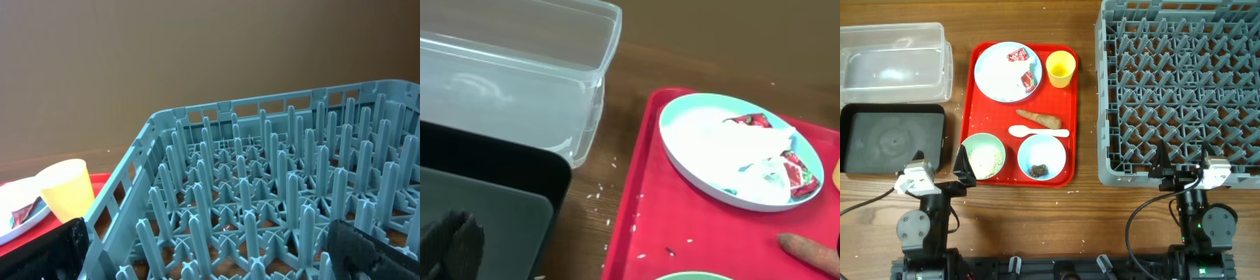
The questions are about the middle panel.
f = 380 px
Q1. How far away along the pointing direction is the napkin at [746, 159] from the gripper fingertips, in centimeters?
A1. About 25.9 cm.

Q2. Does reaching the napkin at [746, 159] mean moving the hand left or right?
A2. That's right.

